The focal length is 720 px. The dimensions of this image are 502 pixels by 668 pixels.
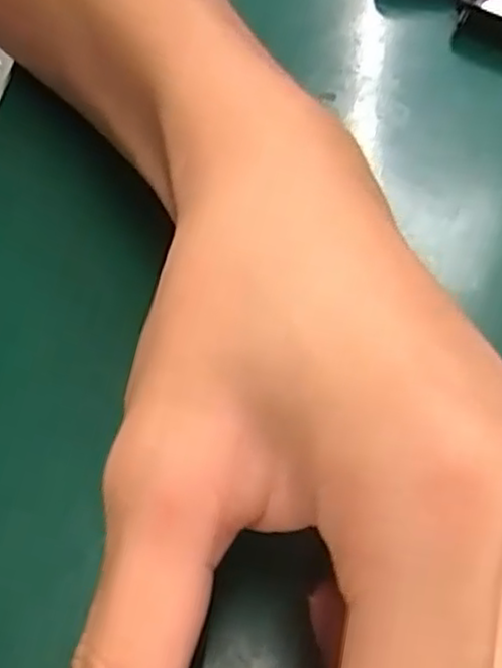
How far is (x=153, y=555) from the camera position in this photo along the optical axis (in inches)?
4.53

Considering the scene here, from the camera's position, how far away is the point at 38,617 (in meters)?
0.153

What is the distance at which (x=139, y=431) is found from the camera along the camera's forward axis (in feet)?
0.408

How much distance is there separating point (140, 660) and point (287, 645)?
58 millimetres

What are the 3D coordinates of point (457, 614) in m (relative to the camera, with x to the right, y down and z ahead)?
(0.027, 0.038, 0.091)

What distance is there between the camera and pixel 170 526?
0.382 feet

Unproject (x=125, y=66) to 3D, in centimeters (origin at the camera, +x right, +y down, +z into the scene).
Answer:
(-3.1, -6.3, 19.0)

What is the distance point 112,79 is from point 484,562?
0.157 metres

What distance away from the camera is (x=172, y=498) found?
0.386ft

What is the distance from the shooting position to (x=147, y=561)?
0.377 feet

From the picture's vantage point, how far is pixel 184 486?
118 mm

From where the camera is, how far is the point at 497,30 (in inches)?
10.92

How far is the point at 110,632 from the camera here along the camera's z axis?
0.363 ft

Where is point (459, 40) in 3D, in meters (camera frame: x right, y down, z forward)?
(0.076, -0.103, 0.289)
